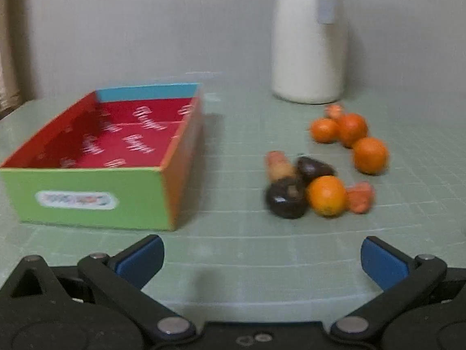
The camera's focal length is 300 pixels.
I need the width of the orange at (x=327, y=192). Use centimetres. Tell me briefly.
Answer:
A gripper closing on the orange at (x=327, y=192) needs an opening of about 3.3 cm.
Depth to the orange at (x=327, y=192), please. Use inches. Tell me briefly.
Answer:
The camera sees the orange at (x=327, y=192) at a depth of 9.5 in.
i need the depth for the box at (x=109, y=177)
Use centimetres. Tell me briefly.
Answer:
The camera is separated from the box at (x=109, y=177) by 19.6 cm.
